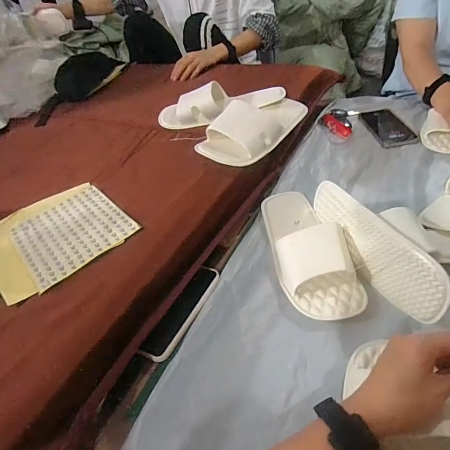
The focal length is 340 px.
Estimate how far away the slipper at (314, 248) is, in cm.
54.7
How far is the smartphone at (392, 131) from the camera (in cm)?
79.1
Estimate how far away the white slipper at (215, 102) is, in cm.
74.2
